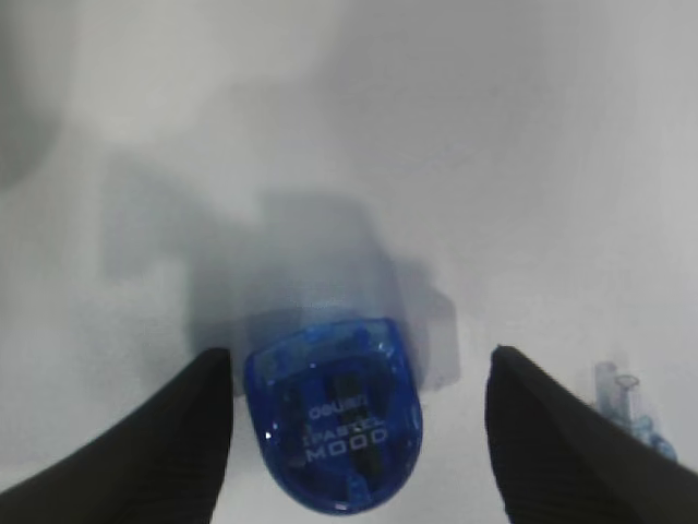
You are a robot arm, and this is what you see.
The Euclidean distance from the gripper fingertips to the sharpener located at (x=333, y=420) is 12 mm.
